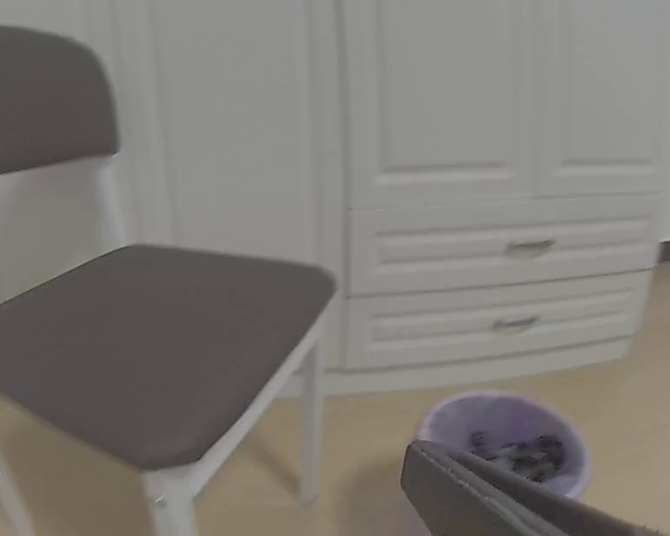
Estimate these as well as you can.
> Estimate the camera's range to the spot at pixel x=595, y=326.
It's roughly 110.1 cm from the lens.
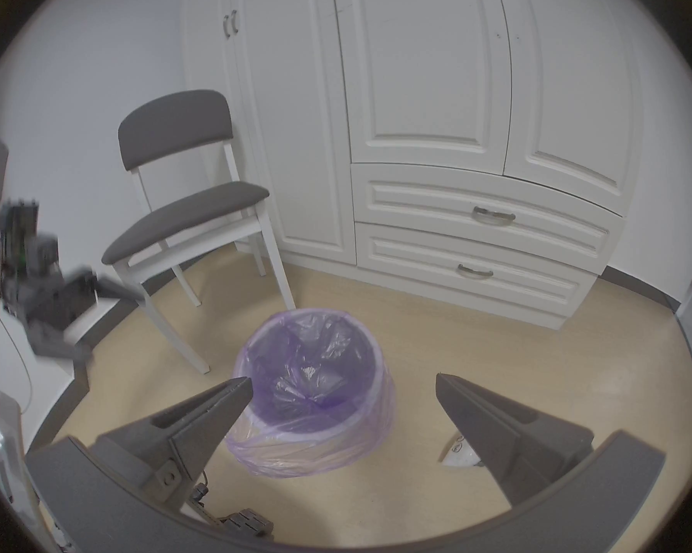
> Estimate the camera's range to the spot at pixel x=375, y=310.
It's roughly 68.0 cm from the lens.
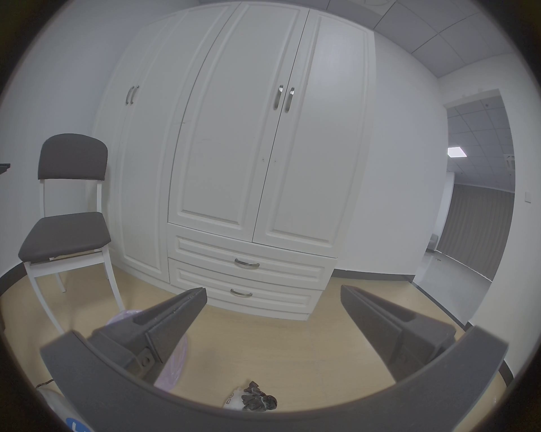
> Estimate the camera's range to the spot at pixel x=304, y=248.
It's roughly 61.5 cm from the lens.
